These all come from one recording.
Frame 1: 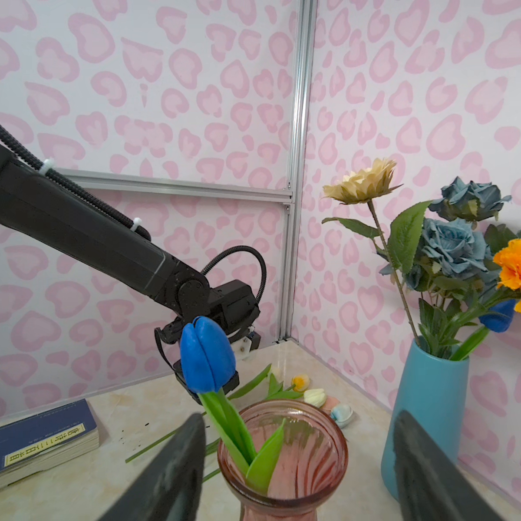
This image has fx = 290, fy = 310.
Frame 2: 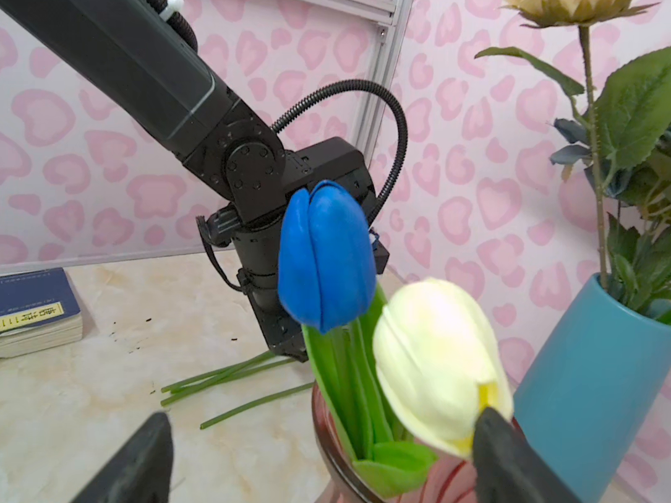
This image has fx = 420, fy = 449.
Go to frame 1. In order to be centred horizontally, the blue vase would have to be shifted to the left.
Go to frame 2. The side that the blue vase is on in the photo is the right.
